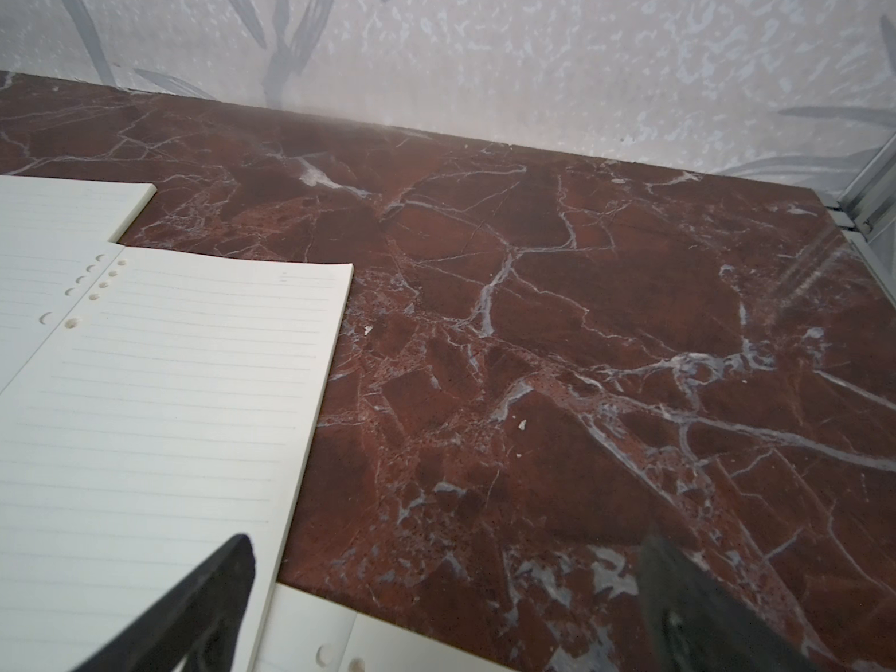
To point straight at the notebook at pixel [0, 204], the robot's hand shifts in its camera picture up.
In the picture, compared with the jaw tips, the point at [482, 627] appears lower.
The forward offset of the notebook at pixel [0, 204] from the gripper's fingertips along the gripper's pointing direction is 22.4 cm.
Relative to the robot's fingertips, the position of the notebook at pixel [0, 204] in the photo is higher.
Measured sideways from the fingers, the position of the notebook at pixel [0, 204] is 32.7 cm left.
